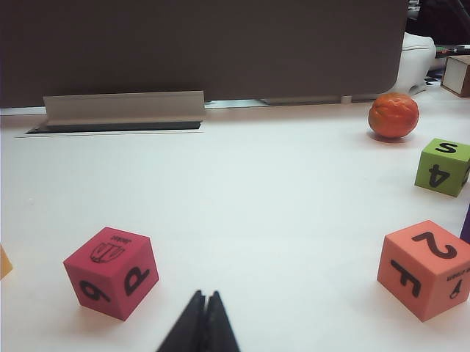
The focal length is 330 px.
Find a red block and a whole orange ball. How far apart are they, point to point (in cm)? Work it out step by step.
Red block: pixel (111, 270), depth ~ 26.3 cm
Whole orange ball: pixel (393, 113), depth ~ 53.5 cm
Gap in the image plane ~ 38.8 cm
Depth gap = 53.5 - 26.3 = 27.2 cm
Straight-line distance = sqrt(gap in the image plane**2 + depth gap**2) = sqrt(38.8**2 + 27.2**2) = 47.4 cm
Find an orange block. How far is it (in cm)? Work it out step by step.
Location: (424, 260)
Edges: (398, 298), (455, 236)
Span in pixels = sqrt((455 - 398)**2 + (298 - 236)**2) = 84 px
True span ~ 6.9 cm
Depth = focal length * true span / span in pixels = 330 * 6.9 / 84 = 27.1 cm
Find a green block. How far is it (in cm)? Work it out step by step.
Location: (444, 160)
Edges: (438, 192), (450, 142)
Span in pixels = sqrt((450 - 438)**2 + (192 - 142)**2) = 51 px
True span ~ 6.6 cm
Depth = focal length * true span / span in pixels = 330 * 6.6 / 51 = 42.7 cm
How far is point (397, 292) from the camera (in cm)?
28.3
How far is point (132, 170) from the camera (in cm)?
52.9
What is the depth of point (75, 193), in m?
0.476
